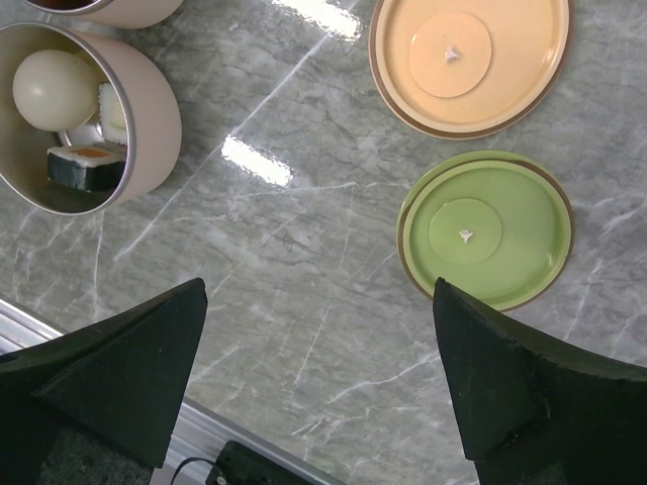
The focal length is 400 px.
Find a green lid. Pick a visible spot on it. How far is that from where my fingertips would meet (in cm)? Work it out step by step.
Where the fingertips would meet: at (316, 289), depth: about 14.9 cm
Green lid: at (486, 224), depth: about 26.1 cm
Forward = object depth - fingertip depth = 26.1 - 14.9 = 11.2 cm
Right of the fingertips: about 10.8 cm
Down from the fingertips: about -2.9 cm
Straight-line distance = sqrt(forward^2 + right^2 + down^2) = sqrt(11.2^2 + 10.8^2 + (-2.9)^2) = 15.8 cm
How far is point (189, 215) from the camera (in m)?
0.318
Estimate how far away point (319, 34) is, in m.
0.255
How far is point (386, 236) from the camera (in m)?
0.290
